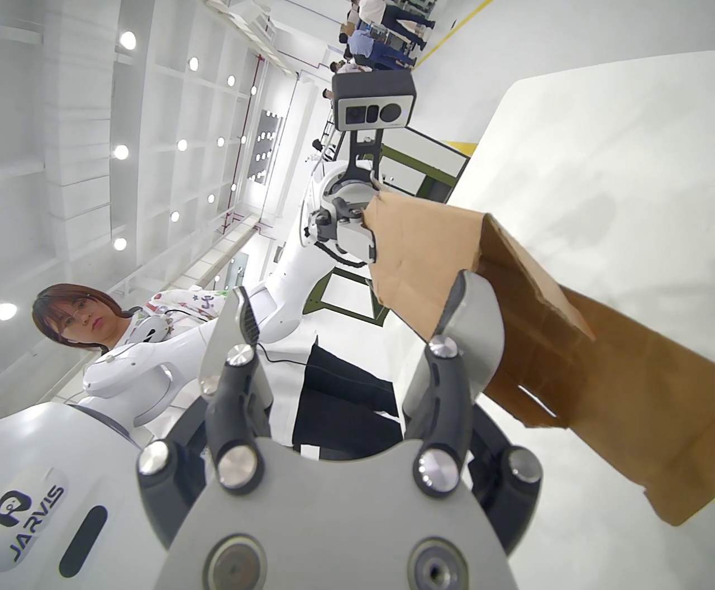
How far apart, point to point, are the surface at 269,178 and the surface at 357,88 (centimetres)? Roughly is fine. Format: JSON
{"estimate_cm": 731}
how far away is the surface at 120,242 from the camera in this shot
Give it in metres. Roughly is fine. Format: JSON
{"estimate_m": 4.65}
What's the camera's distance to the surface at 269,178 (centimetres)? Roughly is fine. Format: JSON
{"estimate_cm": 674}
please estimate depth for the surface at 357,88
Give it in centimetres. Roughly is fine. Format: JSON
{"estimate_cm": 21}
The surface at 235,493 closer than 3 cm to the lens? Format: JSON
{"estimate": false}
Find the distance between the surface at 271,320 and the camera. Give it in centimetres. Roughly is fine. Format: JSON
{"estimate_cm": 51}
